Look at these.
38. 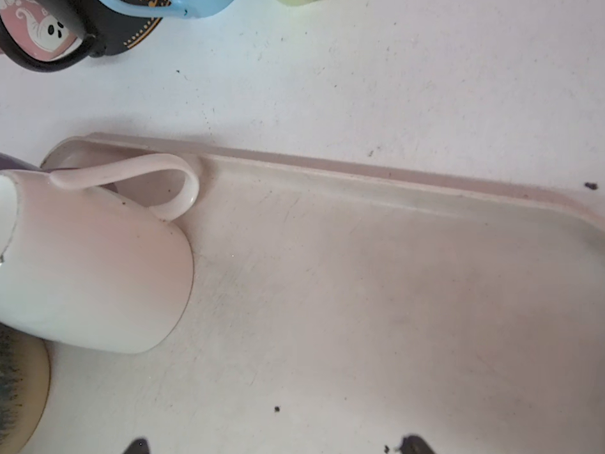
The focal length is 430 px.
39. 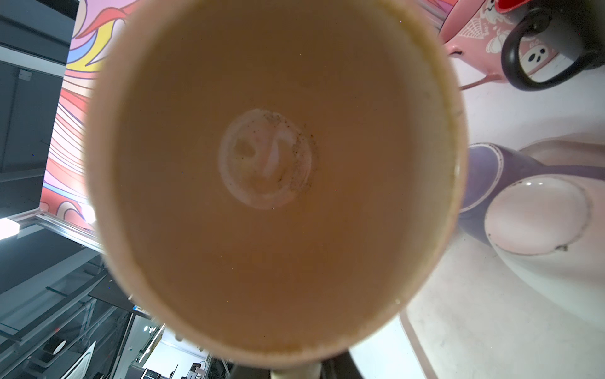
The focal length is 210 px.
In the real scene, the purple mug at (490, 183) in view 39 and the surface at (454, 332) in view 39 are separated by 6.6 in, point to point.
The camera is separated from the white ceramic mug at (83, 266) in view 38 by 7.5 in.
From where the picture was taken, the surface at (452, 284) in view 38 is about 7.7 in away.
